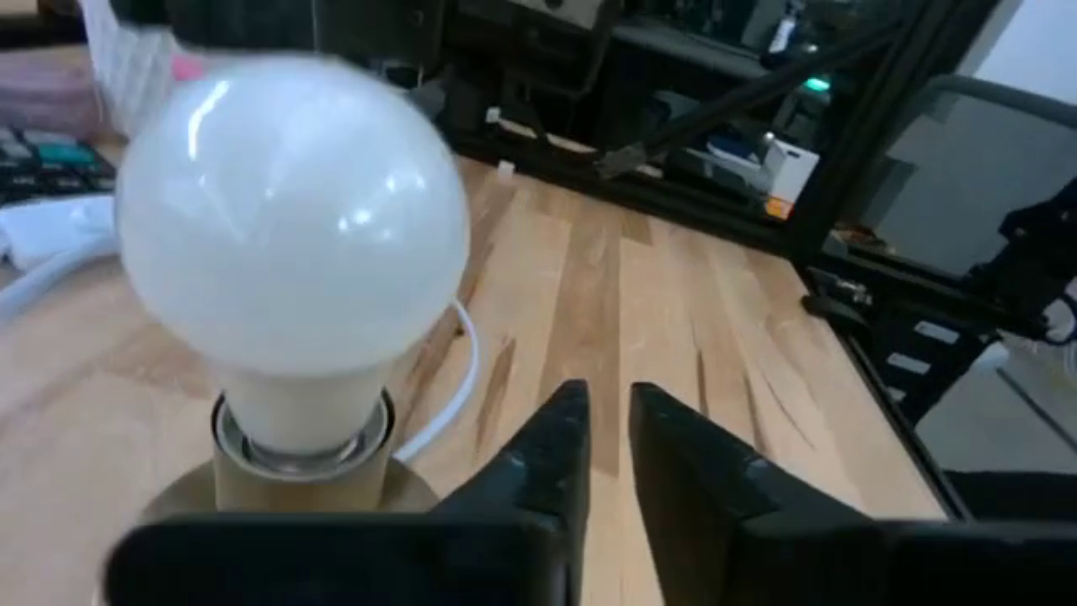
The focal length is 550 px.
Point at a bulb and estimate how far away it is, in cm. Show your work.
Pixel: (297, 219)
Opposite edges: (187, 84), (398, 358)
Size in pixels = sqrt((398 - 187)^2 + (358 - 84)^2) = 346 px
True size ≈ 5.1 cm
Depth = focal length * true size / size in pixels = 550 * 5.1 / 346 = 8.1 cm
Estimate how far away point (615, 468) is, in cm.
24.7
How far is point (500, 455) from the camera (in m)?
0.072
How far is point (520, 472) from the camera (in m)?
0.066
